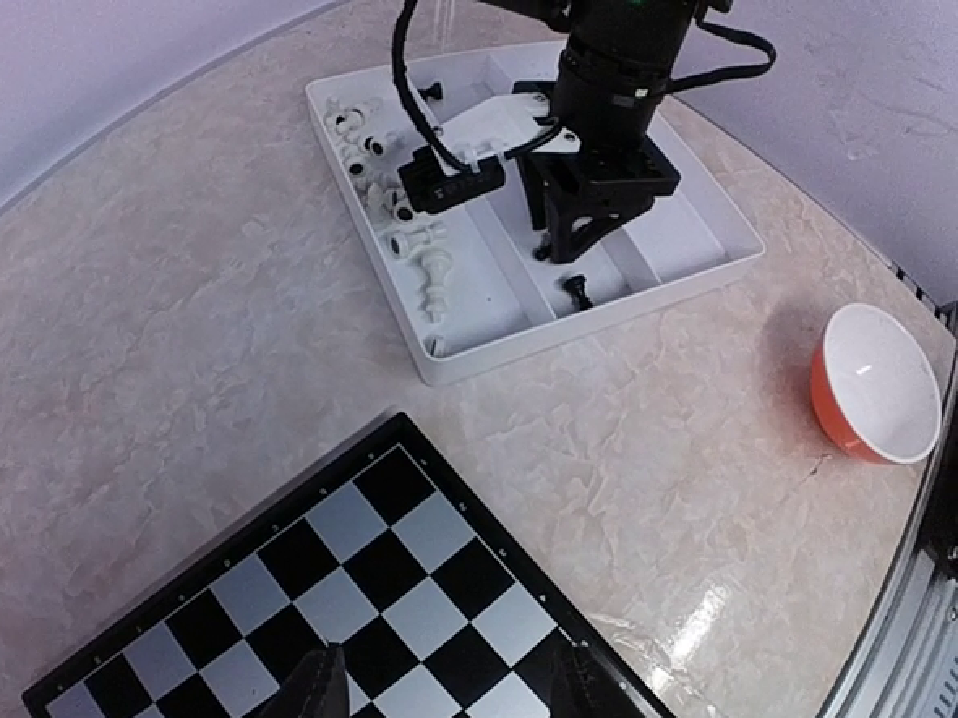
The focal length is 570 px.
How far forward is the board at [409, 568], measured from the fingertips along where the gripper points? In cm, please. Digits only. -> 14.9
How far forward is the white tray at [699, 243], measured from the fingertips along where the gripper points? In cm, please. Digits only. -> 34.9
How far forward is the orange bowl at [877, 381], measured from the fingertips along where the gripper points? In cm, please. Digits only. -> 24.0
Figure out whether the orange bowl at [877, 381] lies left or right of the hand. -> right
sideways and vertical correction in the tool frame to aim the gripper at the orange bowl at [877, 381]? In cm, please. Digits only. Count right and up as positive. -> [+31.9, -5.5]
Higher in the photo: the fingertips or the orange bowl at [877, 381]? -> the orange bowl at [877, 381]
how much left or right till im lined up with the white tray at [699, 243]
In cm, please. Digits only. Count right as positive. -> +20.0
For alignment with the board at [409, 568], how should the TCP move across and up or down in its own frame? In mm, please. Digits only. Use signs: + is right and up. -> [-17, -116]
